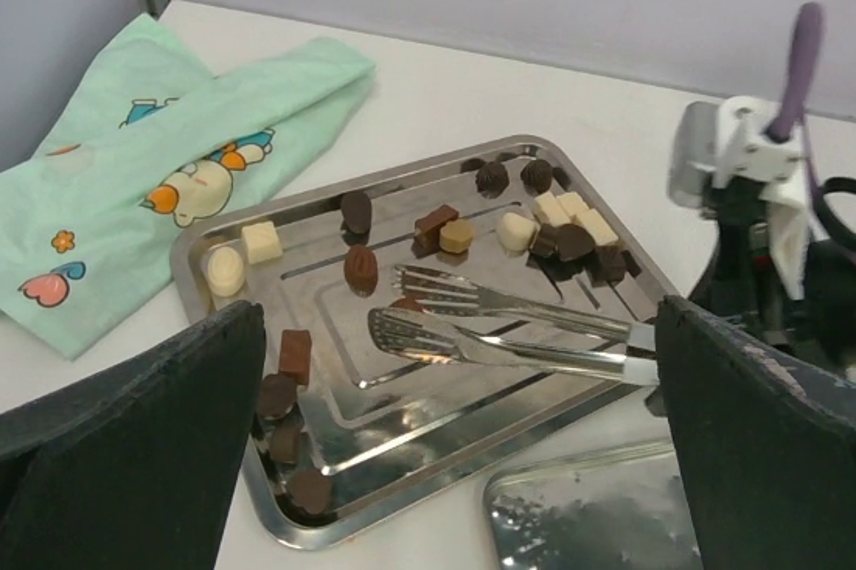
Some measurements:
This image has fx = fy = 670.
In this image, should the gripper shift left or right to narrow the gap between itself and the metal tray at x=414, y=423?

left

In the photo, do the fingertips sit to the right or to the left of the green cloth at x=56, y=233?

right

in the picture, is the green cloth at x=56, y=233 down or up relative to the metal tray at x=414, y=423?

up

